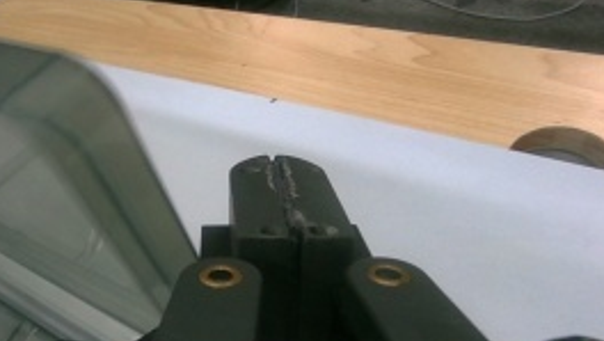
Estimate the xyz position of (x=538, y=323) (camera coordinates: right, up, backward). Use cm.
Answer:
(8.7, -5.7, -19.3)

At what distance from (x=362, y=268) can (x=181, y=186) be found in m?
0.200

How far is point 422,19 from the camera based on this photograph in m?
1.478

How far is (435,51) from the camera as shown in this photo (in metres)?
0.333

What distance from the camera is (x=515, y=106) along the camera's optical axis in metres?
0.293

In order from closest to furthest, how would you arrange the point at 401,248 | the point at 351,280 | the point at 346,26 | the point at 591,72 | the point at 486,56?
the point at 351,280 → the point at 401,248 → the point at 591,72 → the point at 486,56 → the point at 346,26

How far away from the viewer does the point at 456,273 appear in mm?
211

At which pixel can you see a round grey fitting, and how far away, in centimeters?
(568, 147), 27.0 centimeters

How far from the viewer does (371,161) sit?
0.256 meters

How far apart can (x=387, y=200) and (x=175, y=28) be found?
255 millimetres

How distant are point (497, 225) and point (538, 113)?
0.310 feet

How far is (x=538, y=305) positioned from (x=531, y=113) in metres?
0.126

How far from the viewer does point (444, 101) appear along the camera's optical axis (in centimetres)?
30.5

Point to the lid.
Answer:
(5,165)

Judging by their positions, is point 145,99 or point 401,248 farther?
point 145,99

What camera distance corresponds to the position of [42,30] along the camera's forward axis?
44.4 cm

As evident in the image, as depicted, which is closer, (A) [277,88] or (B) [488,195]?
(B) [488,195]

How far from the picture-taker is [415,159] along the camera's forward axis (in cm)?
25.2

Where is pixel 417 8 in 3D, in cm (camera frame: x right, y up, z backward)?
(32.2, 45.9, -151.0)
